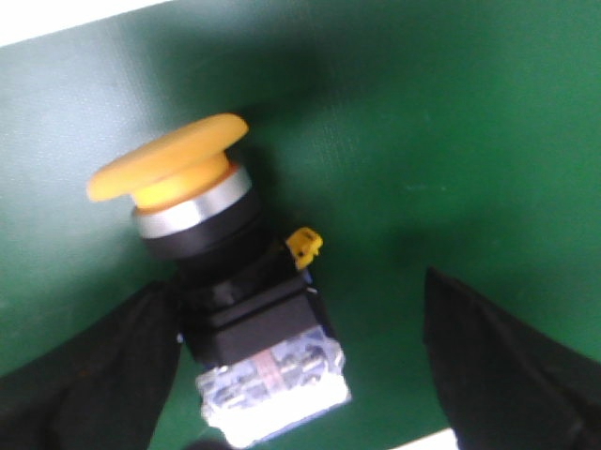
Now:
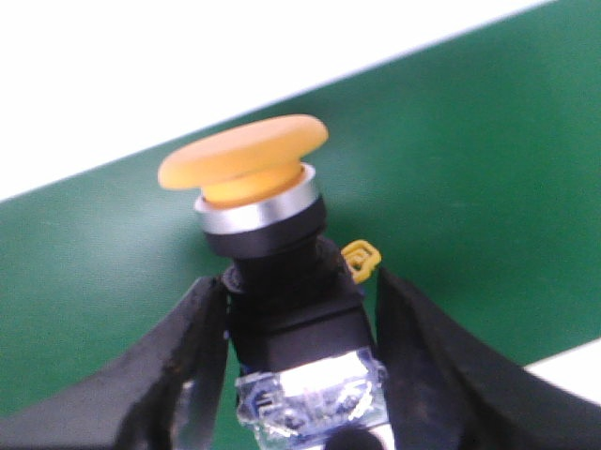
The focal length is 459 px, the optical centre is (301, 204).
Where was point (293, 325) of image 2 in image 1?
moved
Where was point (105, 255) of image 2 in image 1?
out of view
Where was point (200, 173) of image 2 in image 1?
moved
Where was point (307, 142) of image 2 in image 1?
moved
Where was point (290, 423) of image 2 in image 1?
moved
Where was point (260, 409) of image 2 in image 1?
moved
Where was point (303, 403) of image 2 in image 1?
moved
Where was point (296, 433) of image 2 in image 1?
moved
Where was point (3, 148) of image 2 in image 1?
out of view
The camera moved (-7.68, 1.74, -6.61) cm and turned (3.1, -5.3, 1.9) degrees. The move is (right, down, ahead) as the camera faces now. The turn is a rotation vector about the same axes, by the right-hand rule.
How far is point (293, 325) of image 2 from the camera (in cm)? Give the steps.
Match in image 1: it moved, so can't triangulate
Estimated depth ≈ 10.8 cm
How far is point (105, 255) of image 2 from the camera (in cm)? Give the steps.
Match in image 1: out of view, so can't triangulate
Estimated depth ≈ 19.6 cm
